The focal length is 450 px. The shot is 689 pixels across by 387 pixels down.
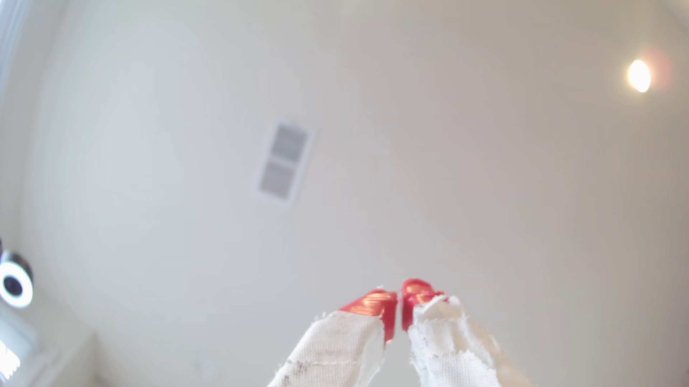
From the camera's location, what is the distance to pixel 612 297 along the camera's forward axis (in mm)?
1009

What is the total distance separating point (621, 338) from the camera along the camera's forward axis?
3.406 feet
